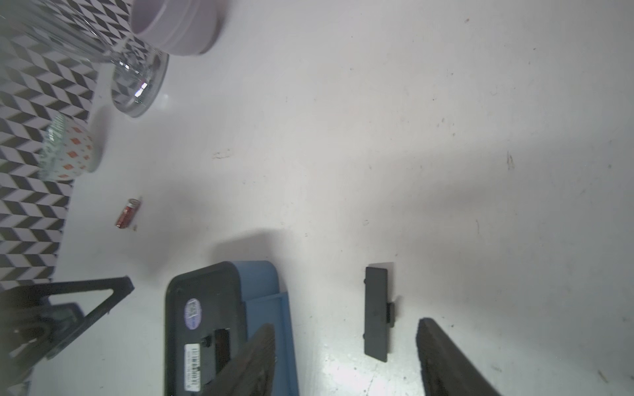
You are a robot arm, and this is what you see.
Of the flat black cover and the battery, which lies nearer to the camera? Answer in a sentence.
=> The flat black cover is closer.
Compared to 4 cm, is the flat black cover wider?
=> Nope
